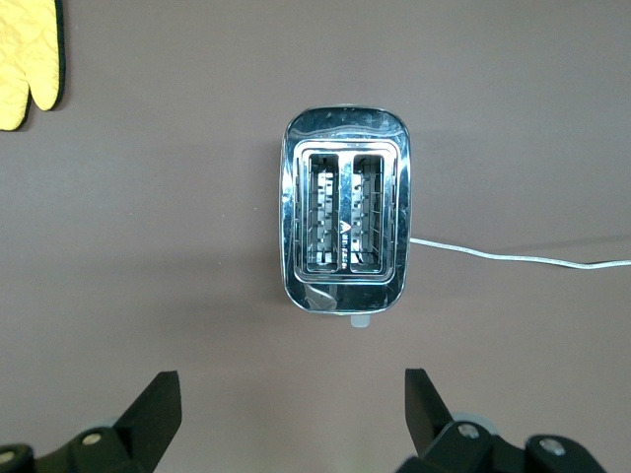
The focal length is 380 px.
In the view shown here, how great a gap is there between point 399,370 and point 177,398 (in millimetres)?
562

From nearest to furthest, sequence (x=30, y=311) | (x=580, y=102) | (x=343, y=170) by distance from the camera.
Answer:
(x=343, y=170), (x=580, y=102), (x=30, y=311)

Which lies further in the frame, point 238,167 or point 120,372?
point 120,372

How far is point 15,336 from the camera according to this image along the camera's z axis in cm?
66.2

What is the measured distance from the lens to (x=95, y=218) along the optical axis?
0.64 meters

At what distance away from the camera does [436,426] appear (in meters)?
0.11

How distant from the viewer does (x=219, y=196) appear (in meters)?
0.63

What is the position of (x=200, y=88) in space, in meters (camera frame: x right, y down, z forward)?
(-0.189, -0.242, 0.612)

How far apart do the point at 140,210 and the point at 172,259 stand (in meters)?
0.10

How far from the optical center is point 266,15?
59.7 cm

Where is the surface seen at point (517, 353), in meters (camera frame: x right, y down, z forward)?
(0.340, 0.197, 0.646)

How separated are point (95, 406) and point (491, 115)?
0.84 meters

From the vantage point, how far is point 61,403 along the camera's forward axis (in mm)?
675

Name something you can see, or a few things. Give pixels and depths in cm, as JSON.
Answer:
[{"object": "toaster", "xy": [345, 222], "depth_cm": 45.3}]

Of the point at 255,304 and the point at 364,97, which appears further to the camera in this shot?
the point at 255,304

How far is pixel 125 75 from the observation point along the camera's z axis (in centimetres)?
61.2

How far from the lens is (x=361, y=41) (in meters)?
0.60

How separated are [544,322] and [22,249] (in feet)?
2.94
